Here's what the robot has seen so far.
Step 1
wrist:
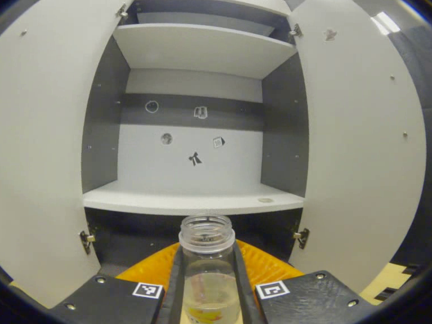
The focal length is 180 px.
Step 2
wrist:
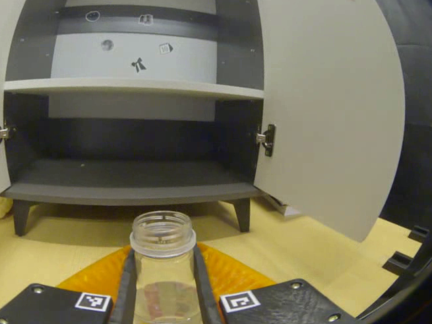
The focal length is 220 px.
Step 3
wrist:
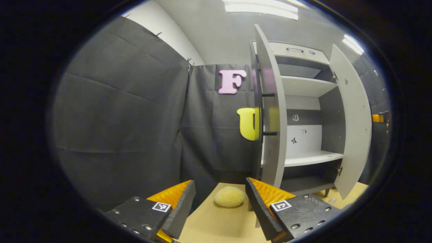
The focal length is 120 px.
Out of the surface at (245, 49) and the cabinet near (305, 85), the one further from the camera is the surface at (245, 49).
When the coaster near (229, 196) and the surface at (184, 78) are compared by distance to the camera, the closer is the coaster near (229, 196).
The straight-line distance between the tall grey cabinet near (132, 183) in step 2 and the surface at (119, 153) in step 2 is 21.1 cm.
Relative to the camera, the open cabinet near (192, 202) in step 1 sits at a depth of 37.1 cm.
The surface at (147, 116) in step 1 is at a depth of 57.1 cm.
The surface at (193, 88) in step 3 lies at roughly 120.2 cm from the camera.
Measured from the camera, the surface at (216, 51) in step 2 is 60.5 cm away.
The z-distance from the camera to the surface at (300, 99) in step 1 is 41.5 cm.
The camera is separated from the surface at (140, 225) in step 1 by 56.3 cm.
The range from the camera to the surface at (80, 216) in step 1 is 27.6 cm.
